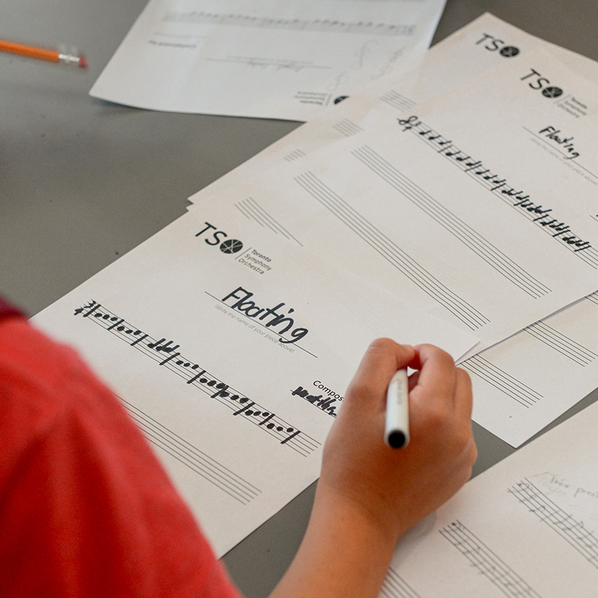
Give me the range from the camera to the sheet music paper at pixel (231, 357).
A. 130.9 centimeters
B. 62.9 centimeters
B

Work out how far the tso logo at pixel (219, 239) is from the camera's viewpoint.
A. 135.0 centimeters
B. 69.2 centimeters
B

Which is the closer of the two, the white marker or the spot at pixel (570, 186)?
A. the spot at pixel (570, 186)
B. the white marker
B

